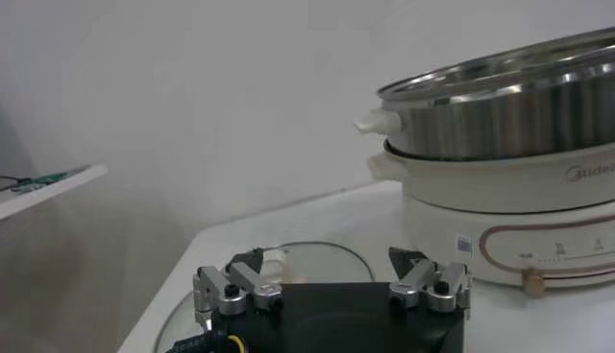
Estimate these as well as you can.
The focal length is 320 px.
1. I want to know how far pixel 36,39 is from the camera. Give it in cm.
Around 63 cm.
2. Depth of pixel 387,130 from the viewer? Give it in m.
Roughly 0.36 m.
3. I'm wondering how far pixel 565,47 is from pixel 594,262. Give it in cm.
Close to 31 cm.
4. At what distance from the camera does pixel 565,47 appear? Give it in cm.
43 cm, roughly.
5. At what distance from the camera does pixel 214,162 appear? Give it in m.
0.71 m from the camera.
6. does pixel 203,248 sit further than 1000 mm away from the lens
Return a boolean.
False
